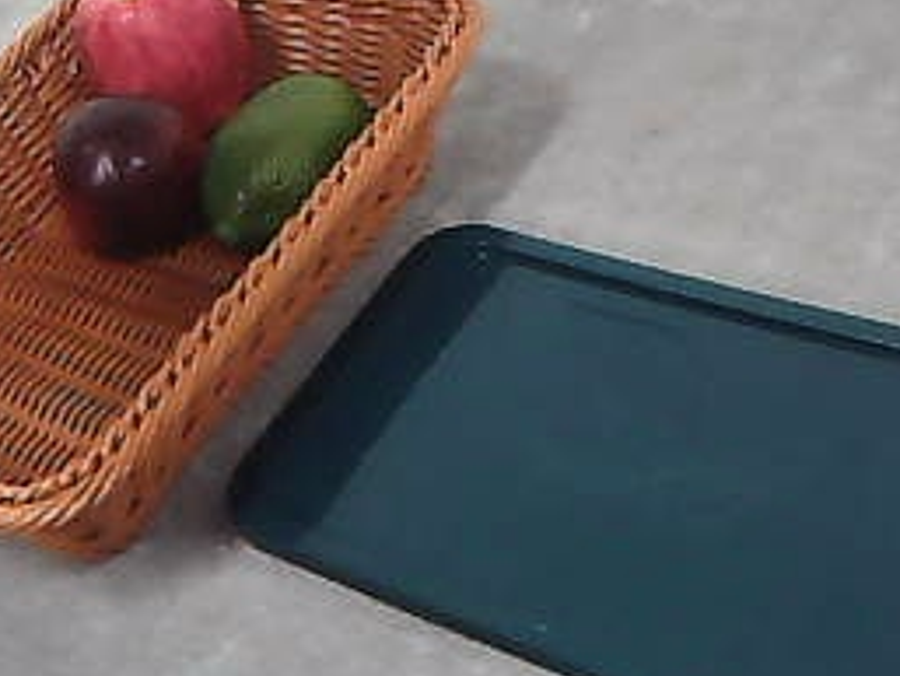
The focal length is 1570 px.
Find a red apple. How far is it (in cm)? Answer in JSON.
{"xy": [159, 26], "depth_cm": 62.8}
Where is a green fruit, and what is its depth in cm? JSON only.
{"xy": [274, 148], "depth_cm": 58.1}
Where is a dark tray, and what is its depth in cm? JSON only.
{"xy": [842, 541], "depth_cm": 47.8}
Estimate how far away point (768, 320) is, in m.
0.542
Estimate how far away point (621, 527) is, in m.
0.499
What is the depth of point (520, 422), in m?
0.539
